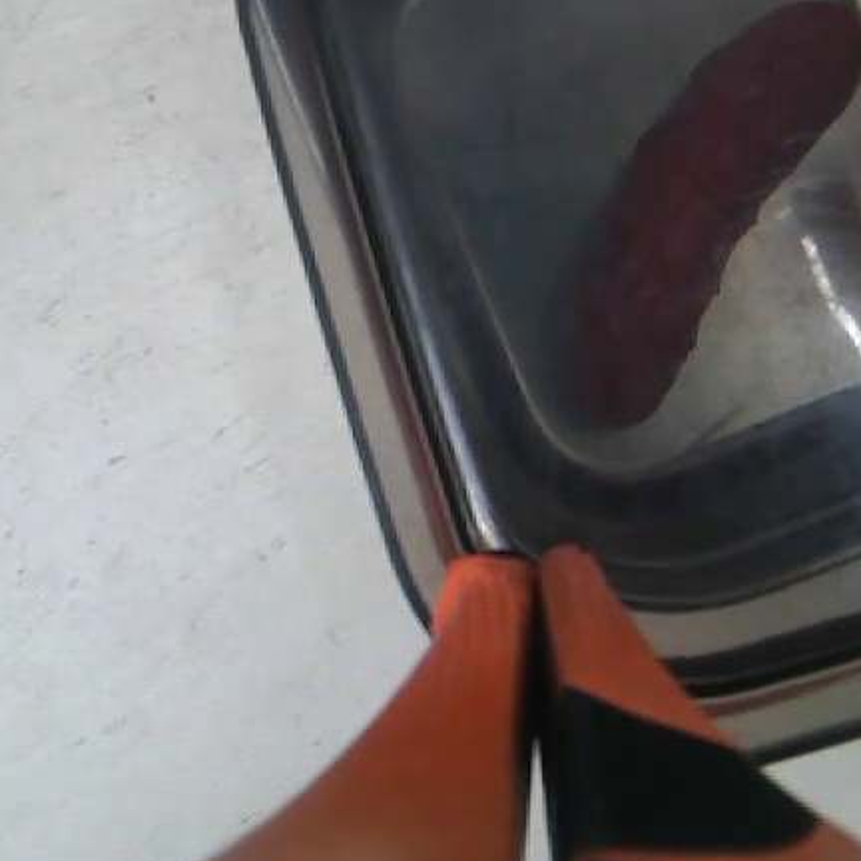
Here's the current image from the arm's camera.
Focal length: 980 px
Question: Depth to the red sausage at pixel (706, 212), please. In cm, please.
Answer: ~19.3 cm.

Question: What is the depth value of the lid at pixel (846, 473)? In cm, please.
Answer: ~20.4 cm.

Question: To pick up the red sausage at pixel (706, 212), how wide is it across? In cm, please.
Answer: ~2.8 cm.

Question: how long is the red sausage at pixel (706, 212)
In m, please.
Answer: ~0.095 m.

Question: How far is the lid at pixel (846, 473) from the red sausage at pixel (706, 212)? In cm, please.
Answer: ~6.2 cm.

